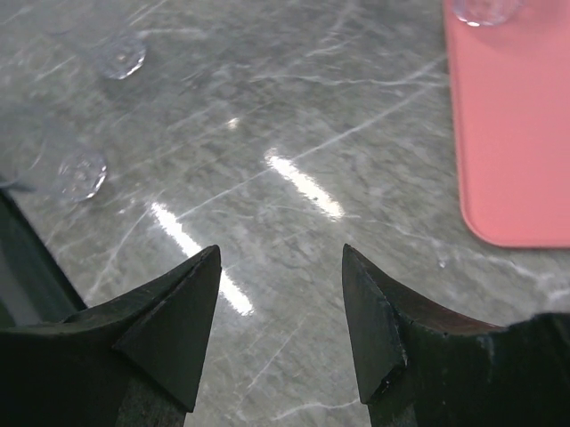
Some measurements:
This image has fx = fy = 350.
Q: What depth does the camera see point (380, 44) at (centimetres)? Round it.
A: Around 37 cm.
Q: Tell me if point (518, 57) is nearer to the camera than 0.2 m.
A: No.
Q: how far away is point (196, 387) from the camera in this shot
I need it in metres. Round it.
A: Around 0.11 m.
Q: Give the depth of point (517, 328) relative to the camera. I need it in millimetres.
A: Around 38 mm.
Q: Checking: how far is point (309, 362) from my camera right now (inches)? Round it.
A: Around 12 in.
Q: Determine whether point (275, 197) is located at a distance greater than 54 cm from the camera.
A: No.
